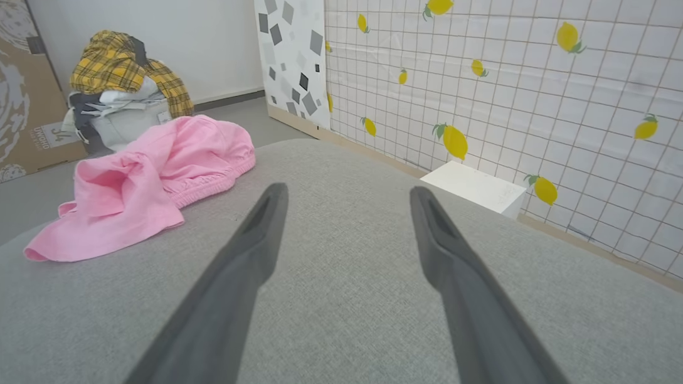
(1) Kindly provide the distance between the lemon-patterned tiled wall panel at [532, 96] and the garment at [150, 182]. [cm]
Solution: 75.2 cm.
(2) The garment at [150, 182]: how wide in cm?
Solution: 9.6 cm.
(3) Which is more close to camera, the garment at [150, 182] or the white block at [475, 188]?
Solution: The garment.
